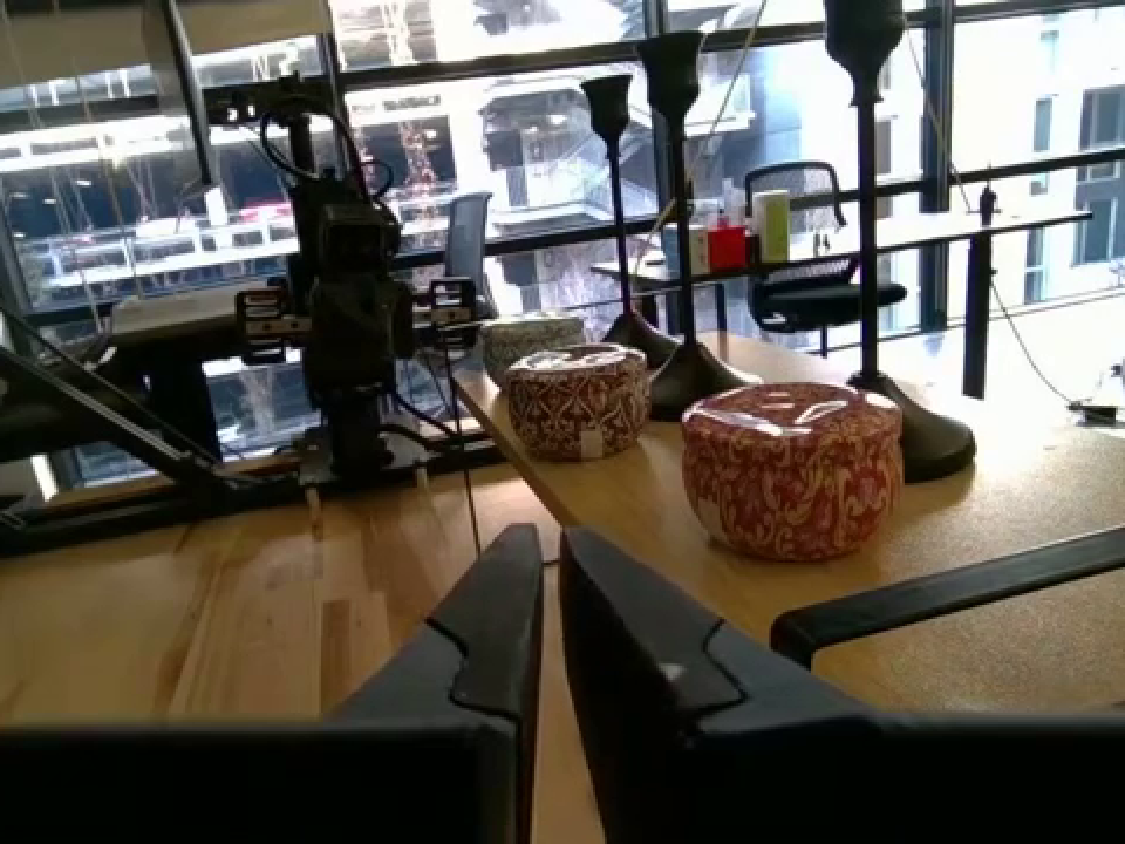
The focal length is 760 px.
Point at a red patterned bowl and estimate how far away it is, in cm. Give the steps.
Location: (793, 472)
Endpoints: (683, 472), (903, 472)
Apparent size = 903 − 683 = 220 px
True size ≈ 6.3 cm
Depth = focal length × true size ÷ apparent size = 760 × 6.3 ÷ 220 = 21.8 cm
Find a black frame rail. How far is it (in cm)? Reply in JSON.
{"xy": [933, 596], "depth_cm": 18.9}
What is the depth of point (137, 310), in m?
1.250
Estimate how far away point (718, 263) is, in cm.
248.2
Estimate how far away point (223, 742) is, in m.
0.035
